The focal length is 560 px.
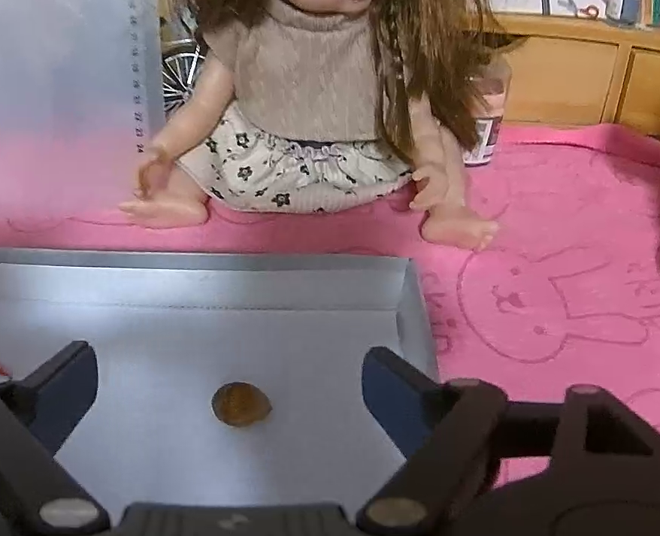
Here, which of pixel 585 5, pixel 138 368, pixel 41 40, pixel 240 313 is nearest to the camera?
pixel 138 368

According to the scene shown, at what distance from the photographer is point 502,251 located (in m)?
0.318

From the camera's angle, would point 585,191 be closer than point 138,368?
No

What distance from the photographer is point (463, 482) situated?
0.070 m

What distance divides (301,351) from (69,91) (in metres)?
0.220

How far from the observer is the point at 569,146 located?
400 millimetres

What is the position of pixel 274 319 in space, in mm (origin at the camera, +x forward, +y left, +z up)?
(271, 27, -25)

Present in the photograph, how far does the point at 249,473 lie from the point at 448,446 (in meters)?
0.157

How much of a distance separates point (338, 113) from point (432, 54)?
6.4 cm

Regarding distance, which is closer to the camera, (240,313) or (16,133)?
(240,313)

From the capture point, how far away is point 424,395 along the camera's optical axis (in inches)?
4.04

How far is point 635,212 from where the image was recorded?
34.5 centimetres

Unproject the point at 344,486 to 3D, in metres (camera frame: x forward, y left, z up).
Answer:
(0.214, -0.008, -0.088)

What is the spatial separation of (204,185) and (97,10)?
0.432 ft

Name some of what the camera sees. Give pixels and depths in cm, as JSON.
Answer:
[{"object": "brown disc", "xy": [239, 404], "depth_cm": 22.8}, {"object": "doll", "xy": [309, 38], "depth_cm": 28.8}]

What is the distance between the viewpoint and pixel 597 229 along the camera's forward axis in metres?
0.333

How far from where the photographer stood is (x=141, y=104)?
32.3 cm

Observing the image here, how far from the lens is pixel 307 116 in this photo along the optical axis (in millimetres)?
319
